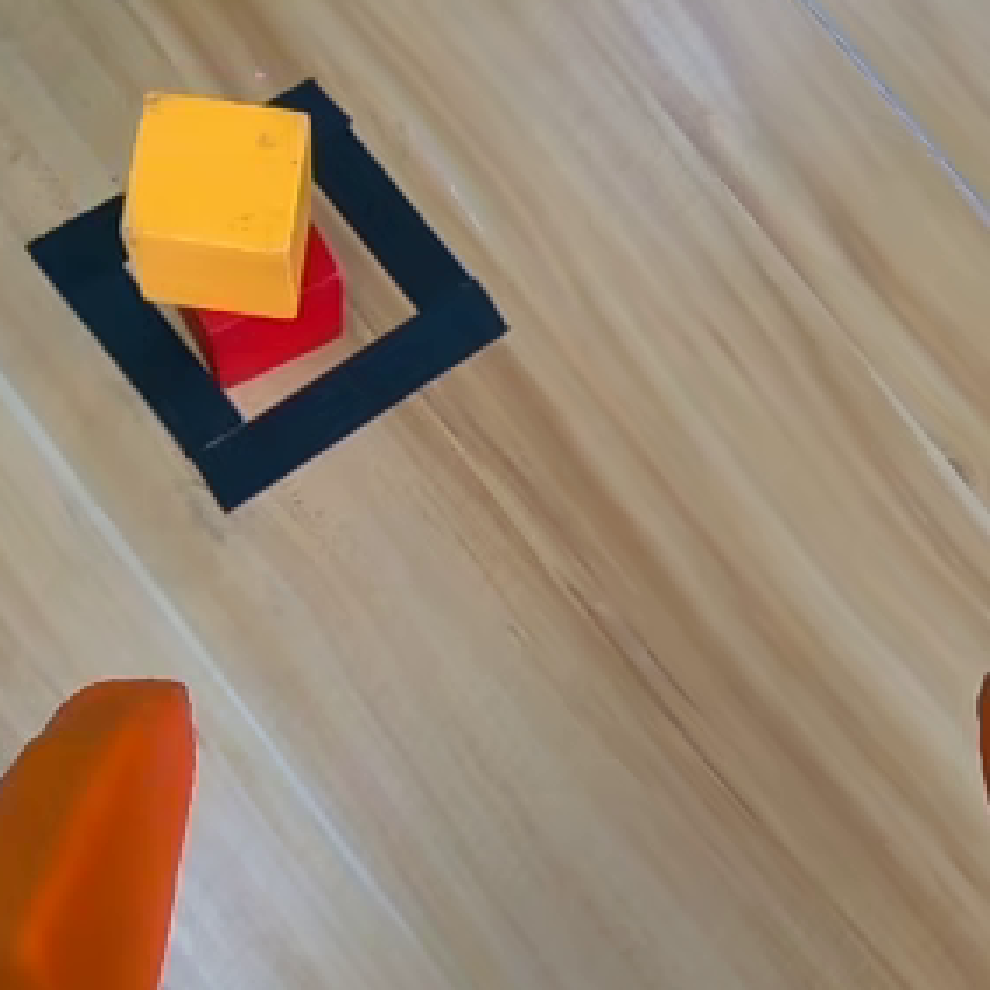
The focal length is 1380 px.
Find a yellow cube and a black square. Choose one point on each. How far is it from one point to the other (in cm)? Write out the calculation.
Yellow cube: at (222, 166), depth ≈ 33.1 cm
Black square: at (243, 460), depth ≈ 39.9 cm
Difference in the image plane ≈ 6.3 cm
Depth difference = 39.9 - 33.1 = 6.8 cm
Total distance = √(difference in the image plane² + depth difference²) = √(6.3² + 6.8²) = 9.3 cm
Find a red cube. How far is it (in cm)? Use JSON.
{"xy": [243, 348], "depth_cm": 38.6}
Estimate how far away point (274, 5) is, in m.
0.430
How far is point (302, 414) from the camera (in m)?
0.404
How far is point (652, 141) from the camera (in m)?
0.437
